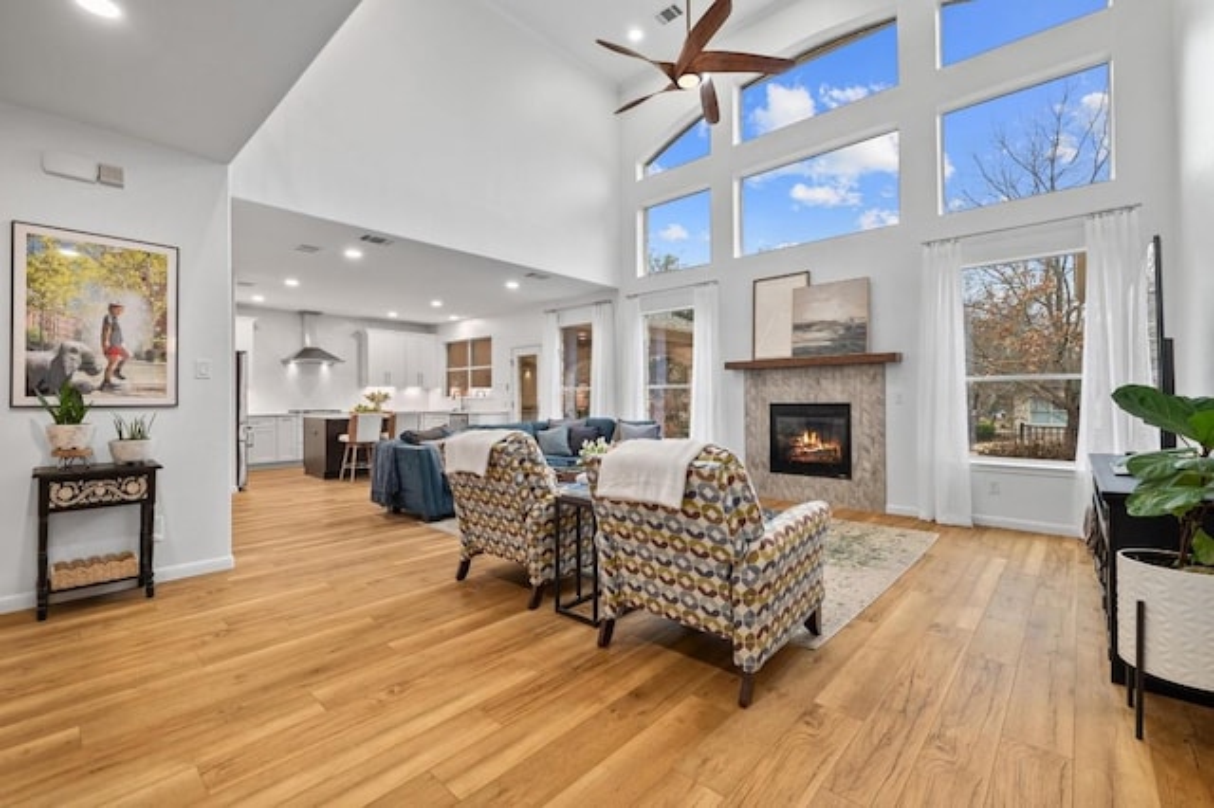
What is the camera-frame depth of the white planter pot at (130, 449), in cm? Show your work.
Opposite edges: (110, 449), (150, 449)
True size across the line of sight ≈ 23.5 cm
Apparent size = 150 − 110 = 40 px
Focal length ≈ 540 px
Depth = focal length × true size ÷ apparent size = 540 × 23.5 ÷ 40 = 317.2 cm
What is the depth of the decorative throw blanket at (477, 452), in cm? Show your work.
Opposite edges: (444, 471), (513, 430)
True size across the line of sight ≈ 45.2 cm
Apparent size = √((513 − 444)² + (471 − 430)²) = 80 px
Depth = focal length × true size ÷ apparent size = 540 × 45.2 ÷ 80 = 305.1 cm
